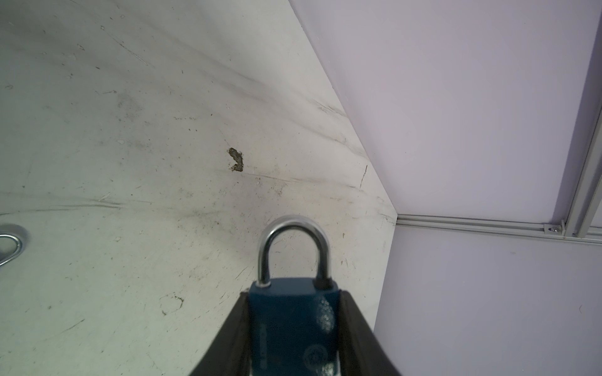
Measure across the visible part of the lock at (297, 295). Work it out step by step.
True span ≈ 3.6 cm
Edge pixels: (248, 295), (338, 295)
Span in pixels = 338 - 248 = 90 px
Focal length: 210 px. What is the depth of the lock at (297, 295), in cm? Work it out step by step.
Distance from the camera = focal length × true span / span in pixels = 210 × 3.6 / 90 = 8.4 cm
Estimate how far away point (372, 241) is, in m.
0.583
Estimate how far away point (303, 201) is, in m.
0.383
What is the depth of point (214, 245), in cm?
26.1
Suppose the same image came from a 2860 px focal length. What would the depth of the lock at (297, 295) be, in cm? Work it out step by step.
Distance from the camera = focal length × true span / span in pixels = 2860 × 3.6 / 90 = 114.4 cm
